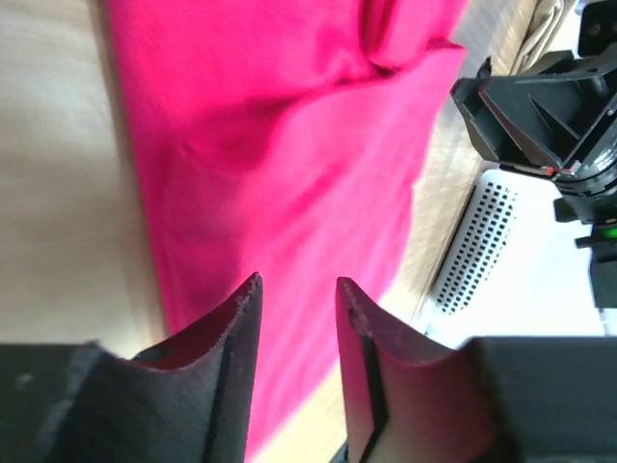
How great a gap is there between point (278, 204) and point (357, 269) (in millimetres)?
118

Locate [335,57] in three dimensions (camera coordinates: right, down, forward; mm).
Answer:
(11, -73, 156)

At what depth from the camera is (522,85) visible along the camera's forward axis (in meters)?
0.25

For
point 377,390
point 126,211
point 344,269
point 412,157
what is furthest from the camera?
point 412,157

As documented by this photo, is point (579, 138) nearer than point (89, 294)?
No

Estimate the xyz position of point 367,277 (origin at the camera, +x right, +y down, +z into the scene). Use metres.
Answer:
(0.044, 0.033, 0.283)

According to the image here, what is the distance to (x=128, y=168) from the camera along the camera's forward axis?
107mm

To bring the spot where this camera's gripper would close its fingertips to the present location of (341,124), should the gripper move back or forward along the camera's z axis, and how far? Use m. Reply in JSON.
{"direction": "forward", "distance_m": 0.026}

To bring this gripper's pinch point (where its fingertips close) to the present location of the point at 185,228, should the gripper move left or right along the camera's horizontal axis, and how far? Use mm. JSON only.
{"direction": "left", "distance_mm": 37}

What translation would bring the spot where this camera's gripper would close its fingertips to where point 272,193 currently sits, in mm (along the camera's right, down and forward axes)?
(-11, -34, 2)

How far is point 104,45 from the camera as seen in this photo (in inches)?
3.46

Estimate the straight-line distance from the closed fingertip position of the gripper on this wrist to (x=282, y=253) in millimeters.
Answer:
30

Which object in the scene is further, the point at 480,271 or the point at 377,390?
the point at 480,271

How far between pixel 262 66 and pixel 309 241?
9.0cm

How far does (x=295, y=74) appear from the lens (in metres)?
0.14

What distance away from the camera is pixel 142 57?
0.09 metres

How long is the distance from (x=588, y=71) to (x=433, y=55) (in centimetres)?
12.9

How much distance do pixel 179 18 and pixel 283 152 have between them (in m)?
0.06

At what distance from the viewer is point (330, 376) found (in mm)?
360

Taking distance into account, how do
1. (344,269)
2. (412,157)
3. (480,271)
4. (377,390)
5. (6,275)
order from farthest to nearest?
(480,271) > (412,157) > (344,269) > (6,275) > (377,390)

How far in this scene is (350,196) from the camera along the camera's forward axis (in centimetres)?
21.1

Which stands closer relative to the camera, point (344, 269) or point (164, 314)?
point (164, 314)

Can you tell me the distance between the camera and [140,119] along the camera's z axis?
100 mm

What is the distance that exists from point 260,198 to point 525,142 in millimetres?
210

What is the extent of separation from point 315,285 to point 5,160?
6.27 inches

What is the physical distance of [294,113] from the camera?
0.14 m

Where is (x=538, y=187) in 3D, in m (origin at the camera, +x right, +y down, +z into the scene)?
(0.316, -0.064, 0.518)
